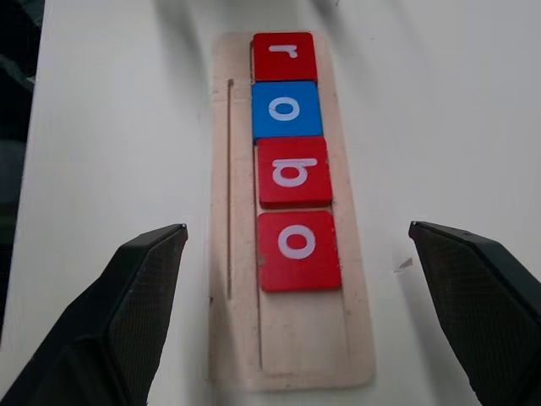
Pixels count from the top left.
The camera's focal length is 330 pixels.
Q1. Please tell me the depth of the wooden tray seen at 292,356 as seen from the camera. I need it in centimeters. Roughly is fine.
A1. 11 centimeters

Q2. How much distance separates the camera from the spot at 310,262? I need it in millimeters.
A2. 115 millimeters

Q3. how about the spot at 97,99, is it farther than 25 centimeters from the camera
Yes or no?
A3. no

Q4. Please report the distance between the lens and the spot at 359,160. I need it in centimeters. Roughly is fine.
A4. 14 centimeters

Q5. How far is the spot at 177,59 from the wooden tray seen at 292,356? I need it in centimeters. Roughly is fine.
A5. 14 centimeters

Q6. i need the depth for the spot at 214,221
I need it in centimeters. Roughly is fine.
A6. 13 centimeters

